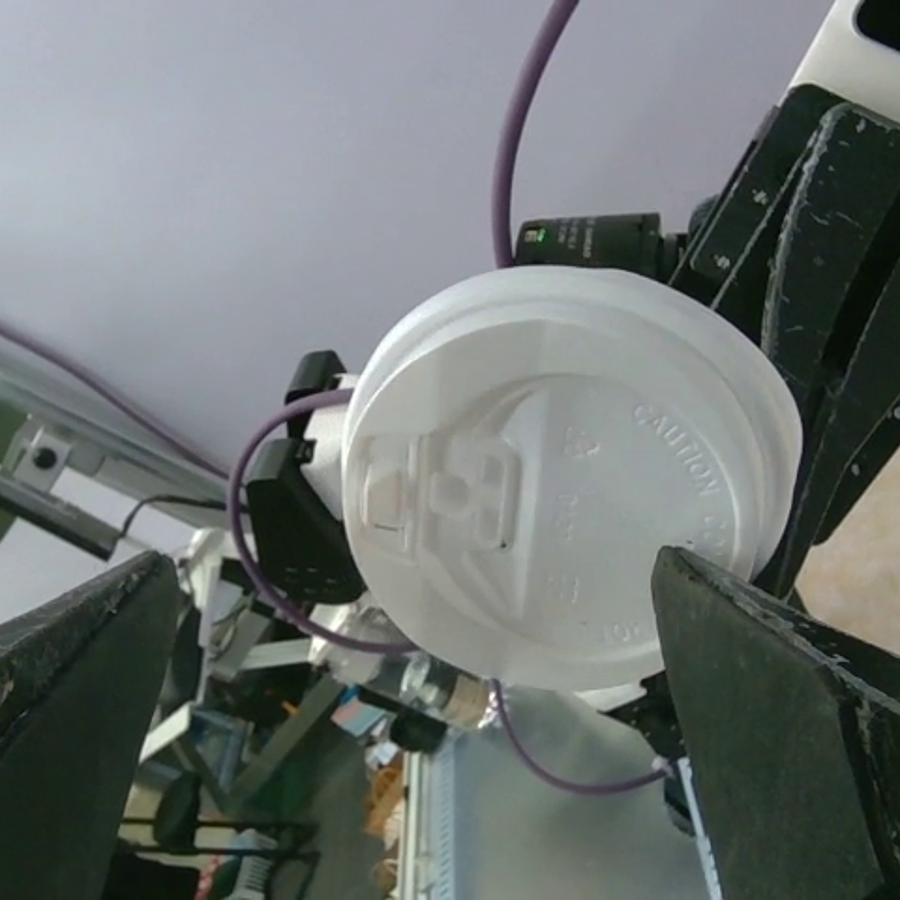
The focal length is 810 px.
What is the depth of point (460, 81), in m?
0.64
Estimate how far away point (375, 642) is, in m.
0.55
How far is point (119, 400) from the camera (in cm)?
81.3
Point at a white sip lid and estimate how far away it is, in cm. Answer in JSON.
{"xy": [572, 432], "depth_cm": 14.3}
